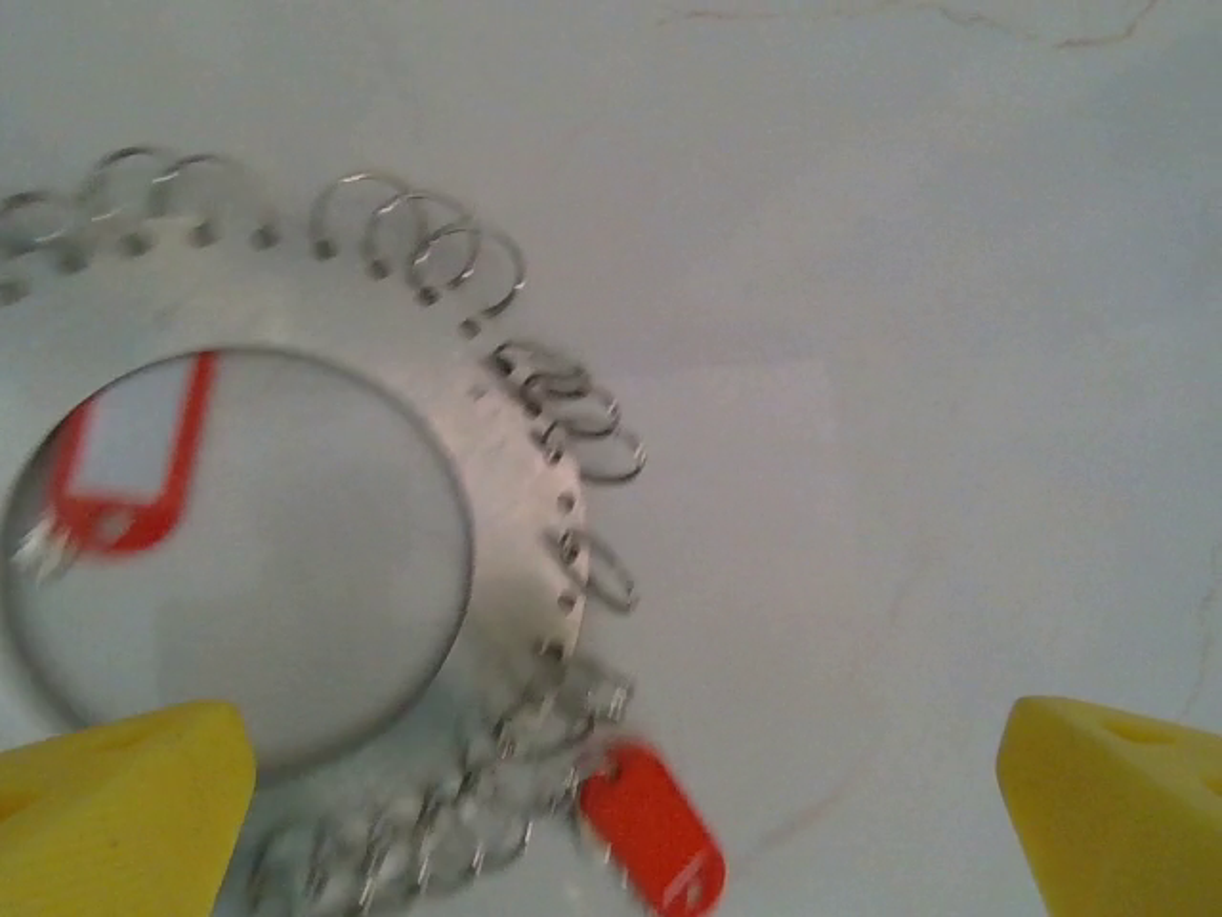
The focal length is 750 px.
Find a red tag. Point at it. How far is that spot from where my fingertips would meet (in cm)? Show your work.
Where the fingertips would meet: at (624, 737), depth ≈ 9.4 cm
Red tag: at (634, 803), depth ≈ 17.0 cm
Forward = object depth - fingertip depth = 17.0 - 9.4 = 7.6 cm
Right of the fingertips ≈ 0.4 cm
Down from the fingertips ≈ 4.4 cm
Straight-line distance = √(forward² + right² + down²) = √(7.6² + 0.4² + 4.4²) = 8.8 cm
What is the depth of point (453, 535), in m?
0.165
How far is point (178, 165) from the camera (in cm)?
15.1
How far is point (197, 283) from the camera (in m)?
0.151
